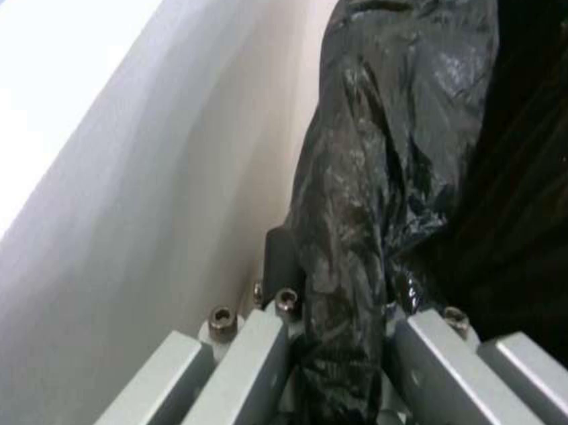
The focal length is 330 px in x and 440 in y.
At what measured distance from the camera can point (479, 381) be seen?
0.069m

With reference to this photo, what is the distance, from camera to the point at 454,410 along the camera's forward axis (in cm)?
7.1

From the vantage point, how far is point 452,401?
71 millimetres

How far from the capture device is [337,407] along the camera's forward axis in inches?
3.26

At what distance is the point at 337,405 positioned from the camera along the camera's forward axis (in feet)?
0.272

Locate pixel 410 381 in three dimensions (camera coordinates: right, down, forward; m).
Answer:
(0.033, 0.033, 0.085)

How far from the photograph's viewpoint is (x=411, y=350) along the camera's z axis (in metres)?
0.084

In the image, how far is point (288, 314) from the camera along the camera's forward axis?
0.093m

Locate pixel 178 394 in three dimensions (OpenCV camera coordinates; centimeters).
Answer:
(-2.4, 3.1, 7.3)

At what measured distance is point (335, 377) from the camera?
0.275ft

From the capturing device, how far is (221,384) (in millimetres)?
71
